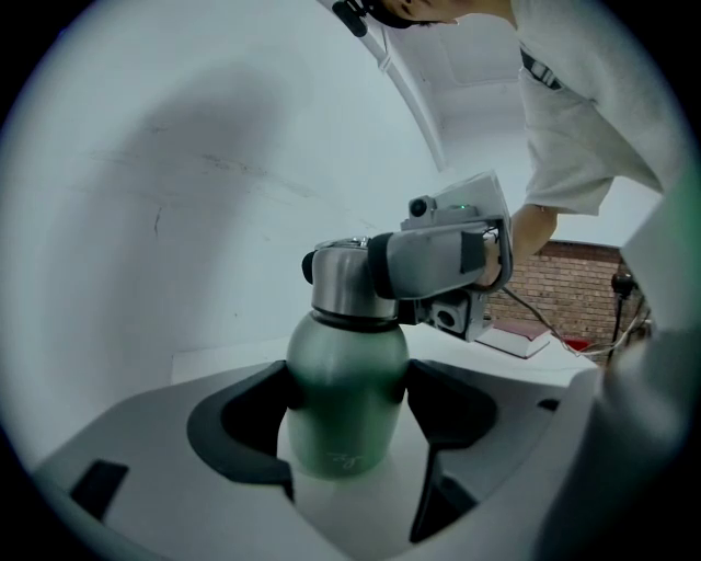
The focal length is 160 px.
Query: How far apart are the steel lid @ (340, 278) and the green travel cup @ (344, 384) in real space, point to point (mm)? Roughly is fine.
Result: 56 mm
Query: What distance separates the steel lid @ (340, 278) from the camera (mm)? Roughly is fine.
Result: 86 mm
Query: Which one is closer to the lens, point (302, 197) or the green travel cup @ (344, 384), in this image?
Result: the green travel cup @ (344, 384)
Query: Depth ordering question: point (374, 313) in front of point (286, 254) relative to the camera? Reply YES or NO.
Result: YES
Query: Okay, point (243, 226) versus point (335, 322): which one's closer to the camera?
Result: point (335, 322)
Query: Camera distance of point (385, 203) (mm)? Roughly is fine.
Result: 552 mm
